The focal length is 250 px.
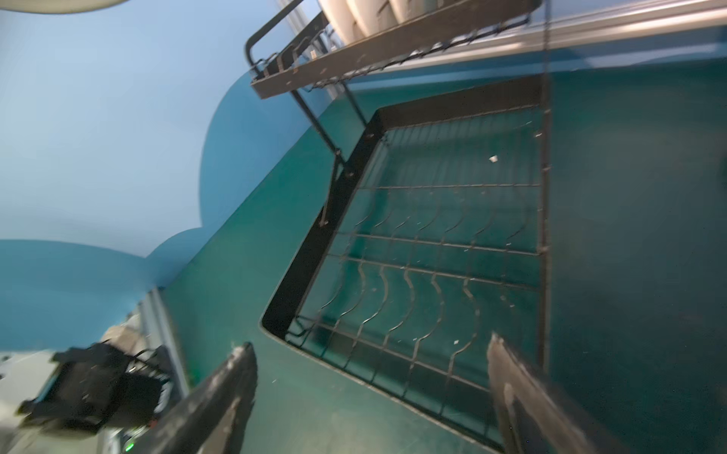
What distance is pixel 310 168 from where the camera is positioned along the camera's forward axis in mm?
635

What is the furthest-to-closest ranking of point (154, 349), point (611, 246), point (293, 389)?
point (154, 349) → point (293, 389) → point (611, 246)

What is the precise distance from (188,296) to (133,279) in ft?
0.608

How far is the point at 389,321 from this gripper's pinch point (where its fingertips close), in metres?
0.235

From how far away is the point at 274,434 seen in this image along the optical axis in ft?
0.978

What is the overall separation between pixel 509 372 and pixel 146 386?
51.8cm

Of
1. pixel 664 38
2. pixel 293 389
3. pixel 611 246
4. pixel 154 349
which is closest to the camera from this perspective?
pixel 611 246

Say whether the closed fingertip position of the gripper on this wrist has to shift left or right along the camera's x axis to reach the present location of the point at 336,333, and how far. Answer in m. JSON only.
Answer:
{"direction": "left", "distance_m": 0.036}

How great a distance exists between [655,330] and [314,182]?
539 mm

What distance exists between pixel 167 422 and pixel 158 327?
62.8 cm

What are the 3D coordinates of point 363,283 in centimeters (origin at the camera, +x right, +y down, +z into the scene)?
(-0.2, 9.9, 35.8)

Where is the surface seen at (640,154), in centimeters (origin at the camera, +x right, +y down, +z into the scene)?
(32.0, -5.8, 29.6)

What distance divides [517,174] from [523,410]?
0.342 meters

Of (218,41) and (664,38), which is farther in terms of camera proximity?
(218,41)

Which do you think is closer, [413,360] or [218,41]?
[413,360]

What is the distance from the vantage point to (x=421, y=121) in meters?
0.488

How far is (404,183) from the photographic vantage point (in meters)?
0.442

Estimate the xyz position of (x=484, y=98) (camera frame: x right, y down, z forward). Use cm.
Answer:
(19.3, -16.5, 41.2)

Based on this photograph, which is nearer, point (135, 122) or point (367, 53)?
point (367, 53)

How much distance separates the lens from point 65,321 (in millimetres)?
549

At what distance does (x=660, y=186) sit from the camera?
26.8 cm

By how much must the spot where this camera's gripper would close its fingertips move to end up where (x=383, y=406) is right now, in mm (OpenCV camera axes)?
(20, 143, 170)

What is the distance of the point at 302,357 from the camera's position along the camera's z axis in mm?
340

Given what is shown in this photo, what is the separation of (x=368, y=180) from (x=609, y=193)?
0.340 meters

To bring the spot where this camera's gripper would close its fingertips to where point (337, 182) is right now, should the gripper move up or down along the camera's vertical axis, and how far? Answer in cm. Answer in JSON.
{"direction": "up", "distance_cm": 9.0}

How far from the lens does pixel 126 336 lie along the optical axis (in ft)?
1.718

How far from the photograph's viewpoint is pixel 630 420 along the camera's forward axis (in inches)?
7.43
